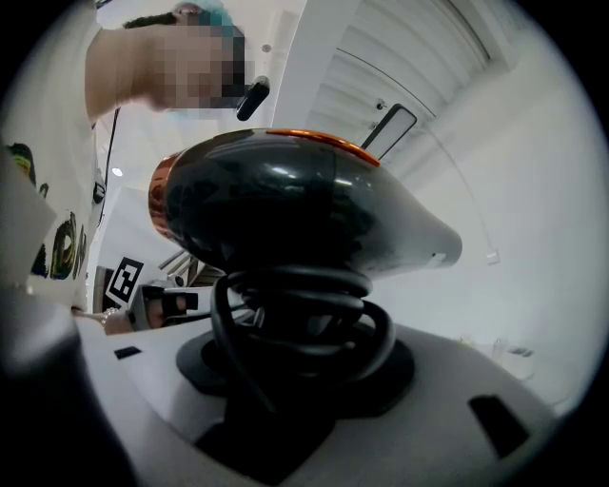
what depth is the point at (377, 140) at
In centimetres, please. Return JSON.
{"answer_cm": 84.5}
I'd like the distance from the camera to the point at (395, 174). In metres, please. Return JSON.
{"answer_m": 1.330}
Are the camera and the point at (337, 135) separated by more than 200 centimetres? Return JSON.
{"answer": false}
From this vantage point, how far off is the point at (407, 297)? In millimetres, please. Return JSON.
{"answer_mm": 1060}
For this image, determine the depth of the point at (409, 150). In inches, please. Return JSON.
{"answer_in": 44.8}
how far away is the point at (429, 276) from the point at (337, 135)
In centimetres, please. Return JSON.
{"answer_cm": 146.6}
